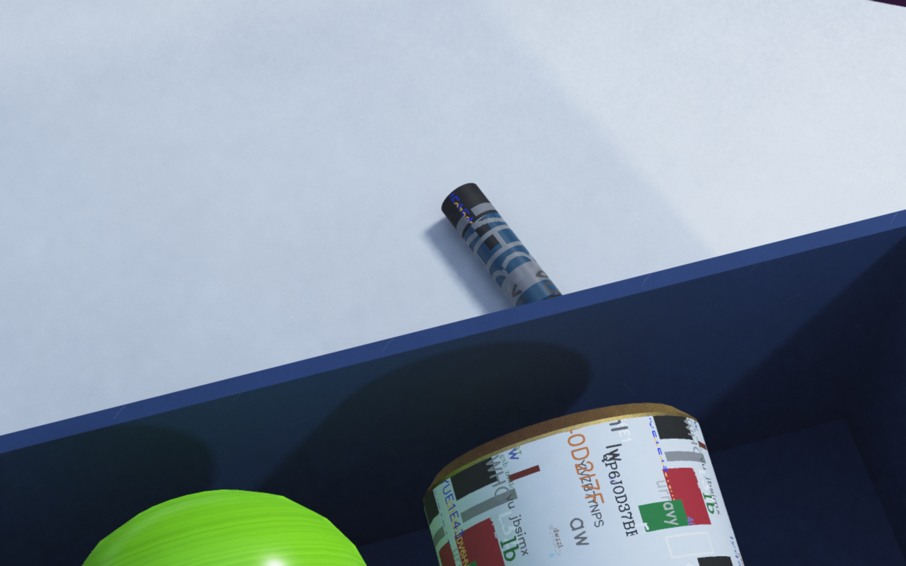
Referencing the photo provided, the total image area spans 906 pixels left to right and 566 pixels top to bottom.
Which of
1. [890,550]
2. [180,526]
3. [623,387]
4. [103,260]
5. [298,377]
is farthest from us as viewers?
[103,260]

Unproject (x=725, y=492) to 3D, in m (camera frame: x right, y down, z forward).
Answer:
(0.084, 0.064, 0.675)

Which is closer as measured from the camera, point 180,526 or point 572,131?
point 180,526

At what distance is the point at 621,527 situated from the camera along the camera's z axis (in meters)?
0.526

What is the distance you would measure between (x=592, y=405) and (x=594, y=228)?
0.113 meters

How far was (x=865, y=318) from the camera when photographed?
0.629 metres

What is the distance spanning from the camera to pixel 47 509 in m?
0.582

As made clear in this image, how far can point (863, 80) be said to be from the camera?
757mm

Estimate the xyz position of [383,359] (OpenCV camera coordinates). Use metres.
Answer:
(-0.018, 0.020, 0.565)

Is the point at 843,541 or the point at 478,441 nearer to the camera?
the point at 478,441

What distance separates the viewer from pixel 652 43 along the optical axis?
764 mm

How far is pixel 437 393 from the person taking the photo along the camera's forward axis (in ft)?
1.938

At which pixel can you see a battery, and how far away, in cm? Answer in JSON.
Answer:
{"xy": [497, 246], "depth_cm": 70.5}

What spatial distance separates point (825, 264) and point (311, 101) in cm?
22.3

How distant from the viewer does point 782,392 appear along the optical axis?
0.657 metres

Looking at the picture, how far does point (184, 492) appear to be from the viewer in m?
0.598

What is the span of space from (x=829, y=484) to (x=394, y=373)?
0.171m

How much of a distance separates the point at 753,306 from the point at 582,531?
0.106 metres
